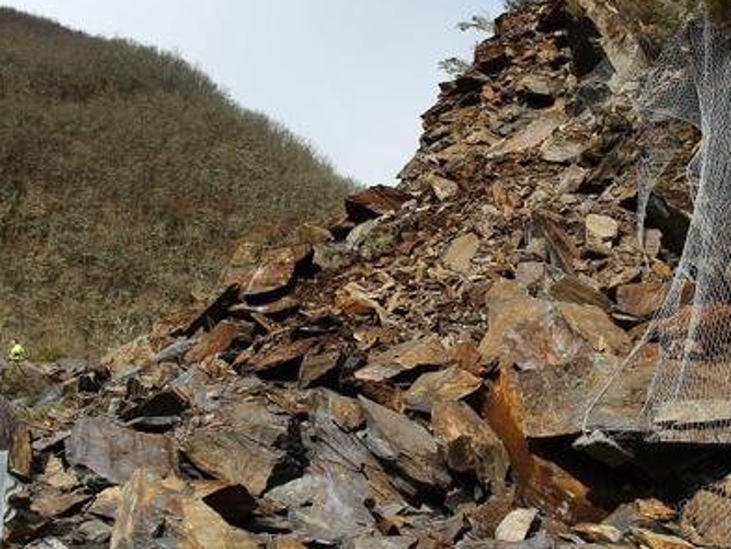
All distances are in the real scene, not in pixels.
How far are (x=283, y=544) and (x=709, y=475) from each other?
4.17 m

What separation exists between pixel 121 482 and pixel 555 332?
4.78 meters

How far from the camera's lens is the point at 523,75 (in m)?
17.0

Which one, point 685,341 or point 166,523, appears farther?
point 685,341

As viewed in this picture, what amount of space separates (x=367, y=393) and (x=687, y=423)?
3.49 m

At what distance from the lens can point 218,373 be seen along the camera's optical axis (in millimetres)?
10900

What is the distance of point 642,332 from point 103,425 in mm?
5844

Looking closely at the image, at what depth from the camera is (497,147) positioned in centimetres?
1558

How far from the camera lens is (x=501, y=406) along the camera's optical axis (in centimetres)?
901

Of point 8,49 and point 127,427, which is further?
point 8,49

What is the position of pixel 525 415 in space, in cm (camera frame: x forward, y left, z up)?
(863, -160, -141)

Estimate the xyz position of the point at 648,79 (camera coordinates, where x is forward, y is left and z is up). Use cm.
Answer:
(1167, -384, 264)

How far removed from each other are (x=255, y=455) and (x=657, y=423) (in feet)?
12.2

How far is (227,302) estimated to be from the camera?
13.2 meters

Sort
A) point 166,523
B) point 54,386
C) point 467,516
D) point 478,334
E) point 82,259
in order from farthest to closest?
point 82,259
point 54,386
point 478,334
point 467,516
point 166,523

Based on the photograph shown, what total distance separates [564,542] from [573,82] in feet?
34.3

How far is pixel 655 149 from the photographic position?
443 inches

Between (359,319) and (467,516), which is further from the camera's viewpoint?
(359,319)

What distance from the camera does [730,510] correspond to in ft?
25.3

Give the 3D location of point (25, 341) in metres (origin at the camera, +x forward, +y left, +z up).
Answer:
(29.13, 11.11, -2.20)

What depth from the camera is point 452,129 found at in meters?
17.2

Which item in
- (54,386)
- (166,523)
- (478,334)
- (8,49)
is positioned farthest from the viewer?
(8,49)

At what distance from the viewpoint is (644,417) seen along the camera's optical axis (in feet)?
26.7
